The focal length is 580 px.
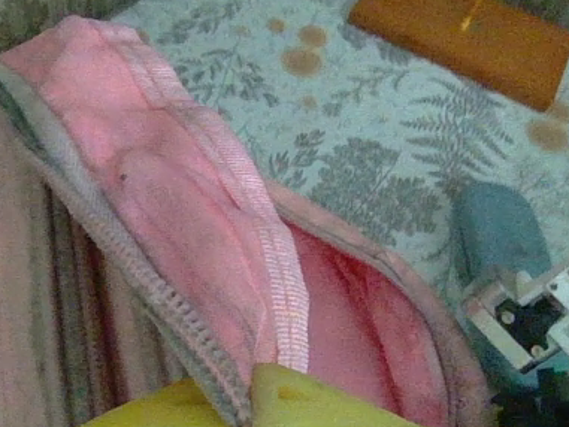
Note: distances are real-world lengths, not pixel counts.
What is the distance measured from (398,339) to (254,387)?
0.815 feet

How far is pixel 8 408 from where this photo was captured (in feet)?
0.927

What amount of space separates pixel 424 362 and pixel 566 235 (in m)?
0.248

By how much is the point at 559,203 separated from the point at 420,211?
127 millimetres

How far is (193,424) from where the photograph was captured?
73mm

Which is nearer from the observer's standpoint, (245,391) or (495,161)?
(245,391)

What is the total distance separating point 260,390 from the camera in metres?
0.082

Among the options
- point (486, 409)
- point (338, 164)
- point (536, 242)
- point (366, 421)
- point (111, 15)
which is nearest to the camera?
point (366, 421)

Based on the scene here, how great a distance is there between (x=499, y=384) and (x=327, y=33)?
1.260 ft

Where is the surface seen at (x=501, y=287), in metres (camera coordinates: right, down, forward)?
(0.095, 0.032, 0.268)

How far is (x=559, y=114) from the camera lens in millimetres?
575

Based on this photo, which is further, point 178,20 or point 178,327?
point 178,20

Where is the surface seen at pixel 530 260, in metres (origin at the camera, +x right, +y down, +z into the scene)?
(0.175, 0.033, 0.432)

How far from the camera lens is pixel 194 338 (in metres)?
0.087

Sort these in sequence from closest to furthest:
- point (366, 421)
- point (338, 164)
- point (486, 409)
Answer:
point (366, 421) → point (486, 409) → point (338, 164)

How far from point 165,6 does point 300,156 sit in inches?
8.64

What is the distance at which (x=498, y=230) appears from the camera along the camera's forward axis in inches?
17.34

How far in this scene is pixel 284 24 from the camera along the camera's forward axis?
1.900 feet

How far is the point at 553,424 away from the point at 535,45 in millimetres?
452

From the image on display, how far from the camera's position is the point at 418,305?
1.045ft

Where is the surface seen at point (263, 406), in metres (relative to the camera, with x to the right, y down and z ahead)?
(-0.003, 0.025, 0.077)

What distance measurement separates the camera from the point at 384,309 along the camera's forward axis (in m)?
0.326
